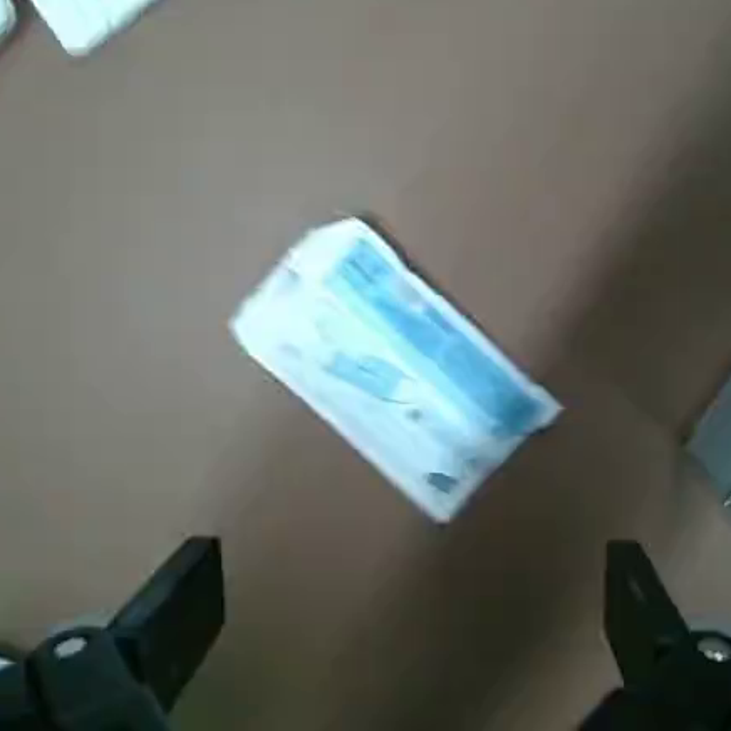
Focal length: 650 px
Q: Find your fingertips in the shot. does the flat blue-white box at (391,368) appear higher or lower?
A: higher
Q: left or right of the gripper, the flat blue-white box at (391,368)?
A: left
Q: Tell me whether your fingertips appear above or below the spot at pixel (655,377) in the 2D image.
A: below
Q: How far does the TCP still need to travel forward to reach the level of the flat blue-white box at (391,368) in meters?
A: 0.360
